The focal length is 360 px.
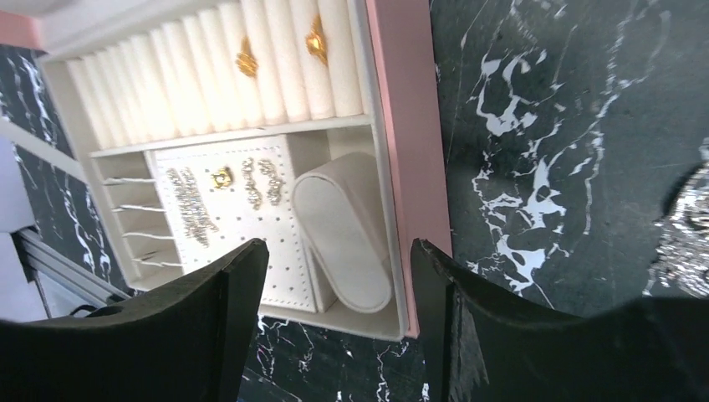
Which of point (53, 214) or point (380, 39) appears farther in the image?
point (53, 214)

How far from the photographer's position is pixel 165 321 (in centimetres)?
7.1

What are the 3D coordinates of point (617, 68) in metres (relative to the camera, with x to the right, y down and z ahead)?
(0.121, -0.063, 0.166)

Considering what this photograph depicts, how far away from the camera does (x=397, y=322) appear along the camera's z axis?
170 millimetres

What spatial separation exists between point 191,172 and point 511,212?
18.8 cm

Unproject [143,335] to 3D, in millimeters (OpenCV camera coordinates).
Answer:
(-37, 23, 63)

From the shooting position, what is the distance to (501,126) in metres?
0.197

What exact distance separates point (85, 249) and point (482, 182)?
0.515 meters

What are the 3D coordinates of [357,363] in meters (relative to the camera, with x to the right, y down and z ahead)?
(0.002, 0.138, 0.315)

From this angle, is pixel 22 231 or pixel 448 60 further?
pixel 22 231

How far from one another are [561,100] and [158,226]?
26.7cm

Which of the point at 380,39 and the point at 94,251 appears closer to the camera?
the point at 380,39

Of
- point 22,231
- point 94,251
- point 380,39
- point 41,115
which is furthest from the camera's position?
point 22,231

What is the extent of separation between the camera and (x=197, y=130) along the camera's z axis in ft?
0.674

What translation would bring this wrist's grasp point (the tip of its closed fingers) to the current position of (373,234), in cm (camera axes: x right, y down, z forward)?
(1.6, -0.5, 0.9)

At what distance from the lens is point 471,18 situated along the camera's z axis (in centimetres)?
18.6

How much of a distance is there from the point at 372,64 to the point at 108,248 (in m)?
0.457

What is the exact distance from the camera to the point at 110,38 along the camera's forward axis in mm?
205

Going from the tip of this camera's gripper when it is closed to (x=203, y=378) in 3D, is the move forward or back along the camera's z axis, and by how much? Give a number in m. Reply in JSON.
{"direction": "back", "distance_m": 0.062}

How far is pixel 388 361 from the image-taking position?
297 mm

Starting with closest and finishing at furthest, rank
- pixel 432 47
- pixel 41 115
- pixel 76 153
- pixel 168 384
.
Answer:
pixel 168 384 < pixel 432 47 < pixel 76 153 < pixel 41 115

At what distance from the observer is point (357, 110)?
0.157m

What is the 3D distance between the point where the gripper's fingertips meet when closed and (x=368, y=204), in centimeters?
2.5

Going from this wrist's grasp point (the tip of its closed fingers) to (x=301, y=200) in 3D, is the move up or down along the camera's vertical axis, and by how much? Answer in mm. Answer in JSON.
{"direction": "up", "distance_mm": 20}

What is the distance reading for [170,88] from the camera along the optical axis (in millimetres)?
204

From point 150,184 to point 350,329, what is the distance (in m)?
0.181

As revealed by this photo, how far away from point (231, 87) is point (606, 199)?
20.2 centimetres
